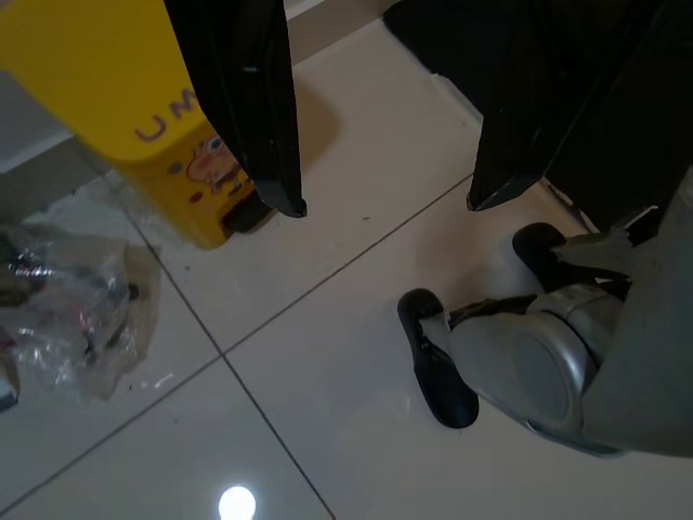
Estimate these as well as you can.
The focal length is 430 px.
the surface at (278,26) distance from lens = 7.1 centimeters
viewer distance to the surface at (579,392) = 20.5 centimeters
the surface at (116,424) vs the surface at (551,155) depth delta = 43.5 centimeters
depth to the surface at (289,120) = 8.4 centimeters
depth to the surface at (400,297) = 62.7 centimeters
